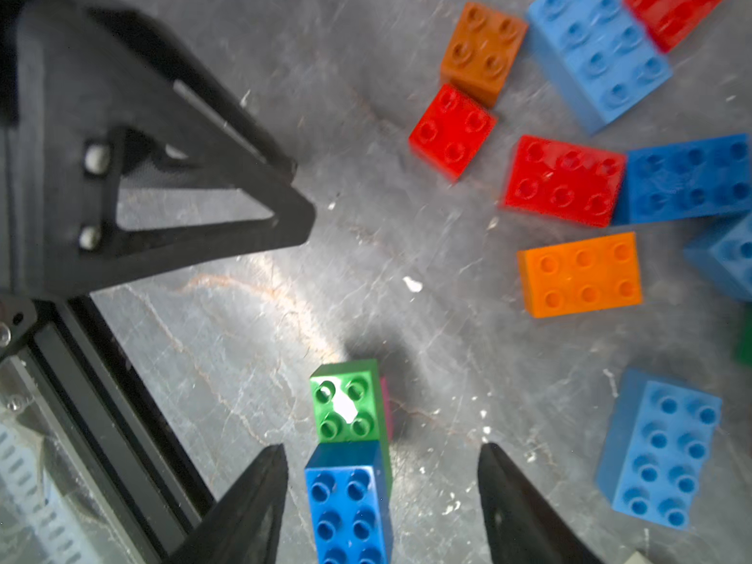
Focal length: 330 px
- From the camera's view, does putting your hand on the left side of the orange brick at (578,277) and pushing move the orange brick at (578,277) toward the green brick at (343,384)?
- No
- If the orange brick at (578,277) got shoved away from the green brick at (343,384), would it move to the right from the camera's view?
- Yes
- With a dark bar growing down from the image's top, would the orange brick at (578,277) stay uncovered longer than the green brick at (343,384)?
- No
